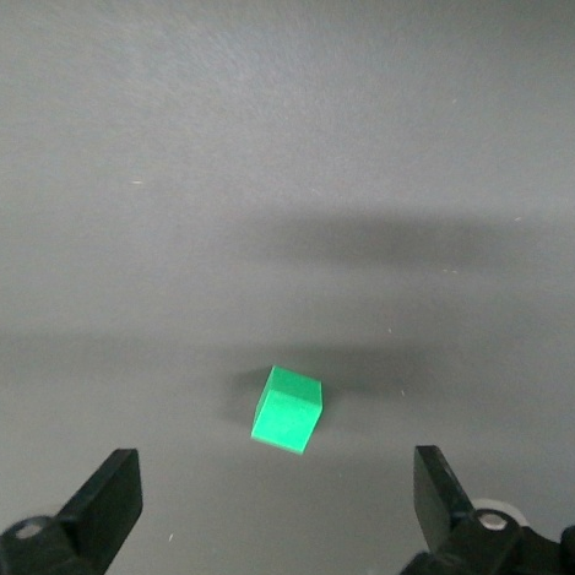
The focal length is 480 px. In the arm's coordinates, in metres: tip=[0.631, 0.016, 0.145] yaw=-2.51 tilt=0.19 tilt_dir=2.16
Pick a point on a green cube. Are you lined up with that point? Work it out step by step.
Green cube: pixel (289, 403)
Where the gripper would land: (294, 333)
Gap right in the image: about -0.002 m
Gap up in the image: about -0.032 m
Image right, in the arm's axes = (cos(yaw), sin(yaw)) = (cos(-2.51), sin(-2.51)) = (-0.807, -0.590)
Image up, in the arm's axes = (-sin(yaw), cos(yaw)) = (0.590, -0.807)
Move = gap right * image right + gap up * image up = -0.002 * (-0.807, -0.590) + (-0.032) * (0.590, -0.807) = (-0.017, 0.027) m
Target = tip + move = (0.631, 0.016) + (-0.017, 0.027) = (0.614, 0.043) m
Length of the move = sqrt((-0.017)^2 + 0.027^2) = 0.032 m
Lined up (within 0.02 m)? 0.032 >= 0.02, so no
